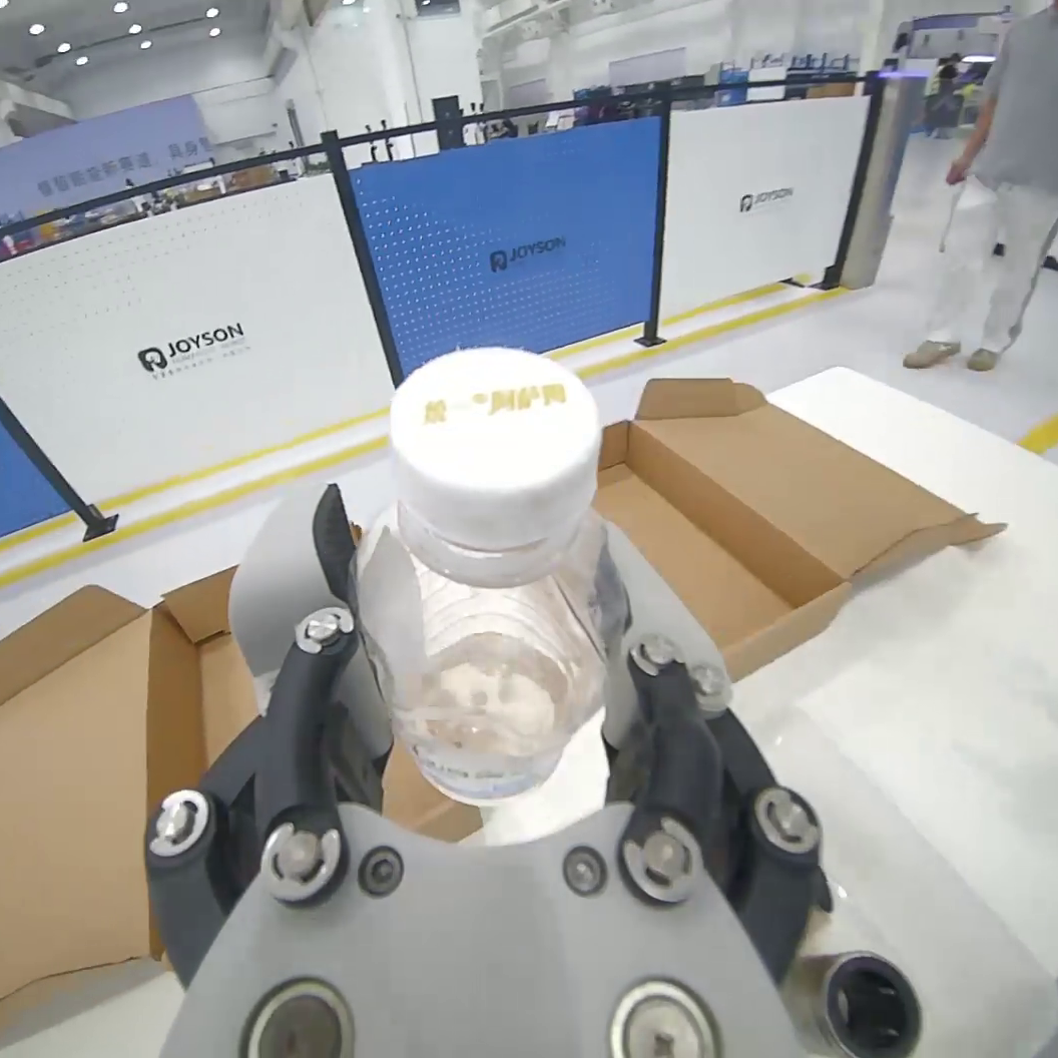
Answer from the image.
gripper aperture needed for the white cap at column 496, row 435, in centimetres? 3.5
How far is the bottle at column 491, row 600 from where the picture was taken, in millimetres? 96
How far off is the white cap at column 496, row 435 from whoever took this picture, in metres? 0.082
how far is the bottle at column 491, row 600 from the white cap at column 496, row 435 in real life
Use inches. 1.3
